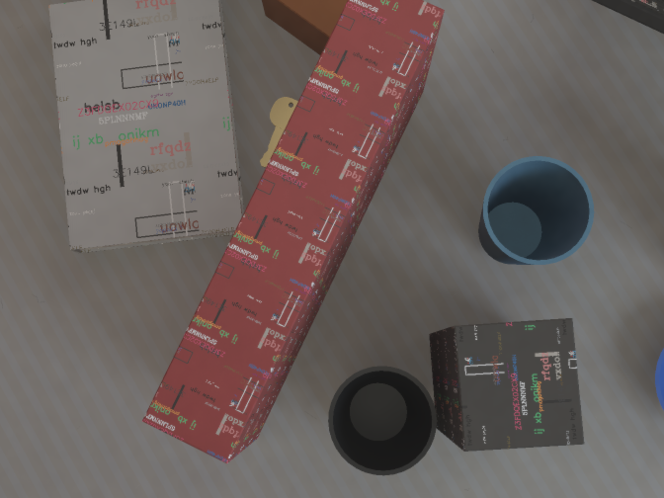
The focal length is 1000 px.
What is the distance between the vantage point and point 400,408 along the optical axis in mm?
743

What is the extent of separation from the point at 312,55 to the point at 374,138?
0.713 feet

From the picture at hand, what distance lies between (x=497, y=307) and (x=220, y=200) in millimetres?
221

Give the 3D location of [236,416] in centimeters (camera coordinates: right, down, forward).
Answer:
(-5.4, 9.5, 56.6)

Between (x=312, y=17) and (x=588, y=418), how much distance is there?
1.163ft

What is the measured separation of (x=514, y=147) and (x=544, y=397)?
26.1cm

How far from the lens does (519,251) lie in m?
0.75

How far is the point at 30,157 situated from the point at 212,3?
0.18 metres

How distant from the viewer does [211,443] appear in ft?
1.85

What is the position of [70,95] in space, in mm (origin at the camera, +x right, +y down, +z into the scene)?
(-198, -116, 753)

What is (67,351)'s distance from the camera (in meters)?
0.76

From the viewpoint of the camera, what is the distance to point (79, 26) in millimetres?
759

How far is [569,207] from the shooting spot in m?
0.69

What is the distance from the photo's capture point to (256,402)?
56.8cm

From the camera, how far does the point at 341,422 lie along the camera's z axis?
2.248 ft

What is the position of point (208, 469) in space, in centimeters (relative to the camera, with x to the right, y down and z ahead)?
(-9.2, 16.5, 74.5)

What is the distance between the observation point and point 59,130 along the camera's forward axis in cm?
75.1

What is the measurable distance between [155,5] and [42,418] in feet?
1.06
